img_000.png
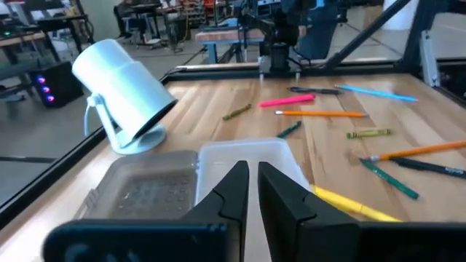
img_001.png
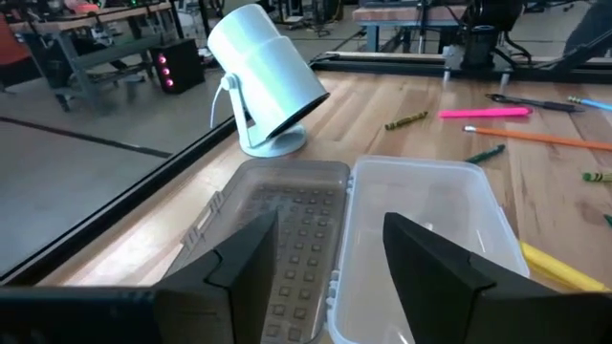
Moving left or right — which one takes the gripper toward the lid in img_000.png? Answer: left
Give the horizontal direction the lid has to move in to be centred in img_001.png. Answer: left
